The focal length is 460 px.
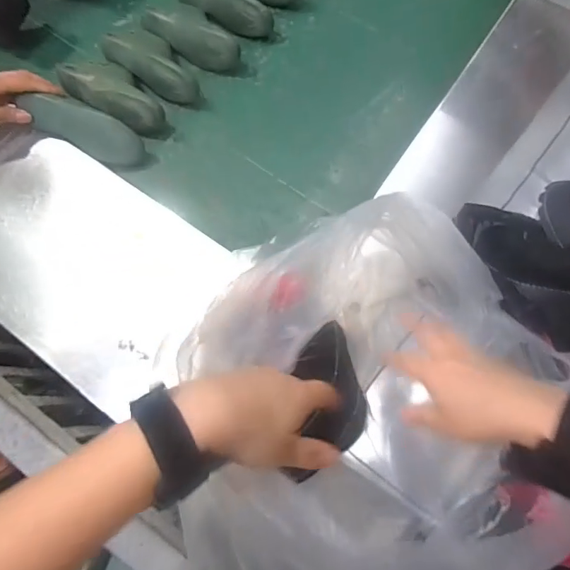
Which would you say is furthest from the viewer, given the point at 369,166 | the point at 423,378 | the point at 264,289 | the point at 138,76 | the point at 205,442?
the point at 138,76

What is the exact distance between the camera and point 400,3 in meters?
0.739

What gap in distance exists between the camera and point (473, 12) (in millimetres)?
707

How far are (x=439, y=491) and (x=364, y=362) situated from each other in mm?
152

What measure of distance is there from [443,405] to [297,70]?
1.845 ft

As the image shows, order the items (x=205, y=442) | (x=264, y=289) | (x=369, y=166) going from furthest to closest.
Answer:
(x=369, y=166) → (x=264, y=289) → (x=205, y=442)

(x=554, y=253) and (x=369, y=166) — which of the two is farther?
(x=369, y=166)

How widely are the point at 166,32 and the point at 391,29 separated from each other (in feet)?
1.206

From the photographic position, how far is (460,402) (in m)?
0.347

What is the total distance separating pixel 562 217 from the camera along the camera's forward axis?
540 mm

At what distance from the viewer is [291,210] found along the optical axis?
65.4 cm

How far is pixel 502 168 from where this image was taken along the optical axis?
0.600 meters

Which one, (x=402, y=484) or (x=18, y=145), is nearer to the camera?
(x=402, y=484)

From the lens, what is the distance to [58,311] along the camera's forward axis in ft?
2.065

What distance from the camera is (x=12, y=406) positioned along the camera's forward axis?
518mm

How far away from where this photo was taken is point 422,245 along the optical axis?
1.391 ft

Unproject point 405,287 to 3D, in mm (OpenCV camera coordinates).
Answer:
(150, 1, 553)

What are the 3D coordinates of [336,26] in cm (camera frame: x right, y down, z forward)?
(8.7, -43.2, 71.9)

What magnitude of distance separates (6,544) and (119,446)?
0.061 m

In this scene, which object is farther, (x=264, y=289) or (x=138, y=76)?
(x=138, y=76)

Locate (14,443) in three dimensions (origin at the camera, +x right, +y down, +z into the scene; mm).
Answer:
(-271, 157, 510)

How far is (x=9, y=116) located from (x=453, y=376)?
2.218ft

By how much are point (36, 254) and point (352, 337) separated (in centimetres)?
44.0
